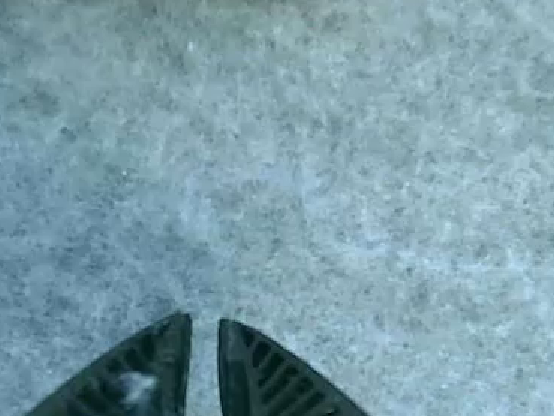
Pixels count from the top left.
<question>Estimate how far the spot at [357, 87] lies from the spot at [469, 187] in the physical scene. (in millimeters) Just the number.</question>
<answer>32</answer>
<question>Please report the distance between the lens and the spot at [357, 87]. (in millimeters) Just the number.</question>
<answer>142</answer>
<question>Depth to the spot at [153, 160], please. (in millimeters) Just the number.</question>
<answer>134</answer>
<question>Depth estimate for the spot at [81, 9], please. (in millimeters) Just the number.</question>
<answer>135</answer>
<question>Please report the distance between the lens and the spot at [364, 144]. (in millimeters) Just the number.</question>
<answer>141</answer>
